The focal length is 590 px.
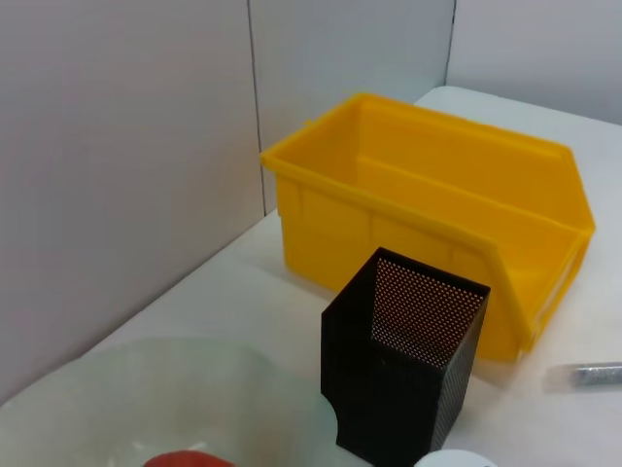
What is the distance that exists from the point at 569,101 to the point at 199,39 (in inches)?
22.04

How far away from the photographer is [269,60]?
19.96 inches

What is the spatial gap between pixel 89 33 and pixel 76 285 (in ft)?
0.557

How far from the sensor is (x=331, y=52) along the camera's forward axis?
582 millimetres

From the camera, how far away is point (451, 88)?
0.812m

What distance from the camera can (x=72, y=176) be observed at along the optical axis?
1.257ft

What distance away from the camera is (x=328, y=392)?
0.350 metres

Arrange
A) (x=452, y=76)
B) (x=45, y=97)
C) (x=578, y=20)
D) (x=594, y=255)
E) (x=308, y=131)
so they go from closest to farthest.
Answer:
(x=45, y=97)
(x=308, y=131)
(x=594, y=255)
(x=578, y=20)
(x=452, y=76)

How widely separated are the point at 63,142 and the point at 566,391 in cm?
37.0

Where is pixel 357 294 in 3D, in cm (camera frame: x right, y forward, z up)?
(3.1, 35.2, -3.4)

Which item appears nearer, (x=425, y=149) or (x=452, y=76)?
(x=425, y=149)

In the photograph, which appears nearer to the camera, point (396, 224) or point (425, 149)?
point (396, 224)

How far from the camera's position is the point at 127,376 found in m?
0.377

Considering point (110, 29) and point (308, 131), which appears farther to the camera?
point (308, 131)

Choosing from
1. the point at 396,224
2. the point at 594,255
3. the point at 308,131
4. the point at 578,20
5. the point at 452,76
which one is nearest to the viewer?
the point at 396,224

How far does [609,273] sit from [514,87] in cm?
38.9

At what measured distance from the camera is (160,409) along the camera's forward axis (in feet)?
1.245

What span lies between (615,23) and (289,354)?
0.589 metres

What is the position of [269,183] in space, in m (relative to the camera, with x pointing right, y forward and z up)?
(-0.034, 0.568, 0.051)

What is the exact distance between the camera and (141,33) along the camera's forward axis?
39.0 centimetres

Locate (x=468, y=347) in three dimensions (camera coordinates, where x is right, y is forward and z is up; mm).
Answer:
(91, 331, -62)

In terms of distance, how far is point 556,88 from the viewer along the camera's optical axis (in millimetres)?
791

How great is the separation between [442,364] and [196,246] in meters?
0.233
